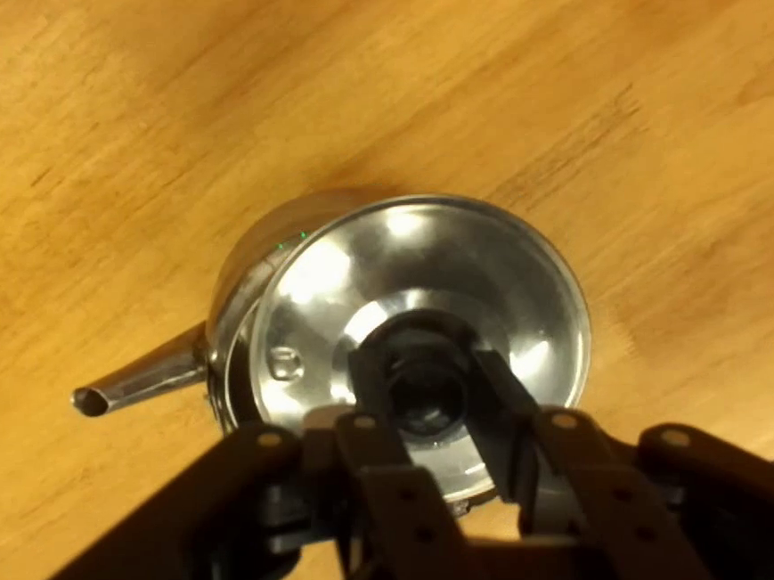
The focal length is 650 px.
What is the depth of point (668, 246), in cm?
29.5
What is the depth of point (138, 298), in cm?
29.0
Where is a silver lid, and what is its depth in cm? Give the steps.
Location: (423, 252)
Edges: (254, 323), (580, 292)
Apparent size = sqrt((580 - 254)**2 + (323 - 292)**2) = 327 px
Actual size ~ 8.9 cm
Depth = focal length * actual size / apparent size = 650 * 8.9 / 327 = 17.7 cm
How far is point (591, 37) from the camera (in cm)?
25.7
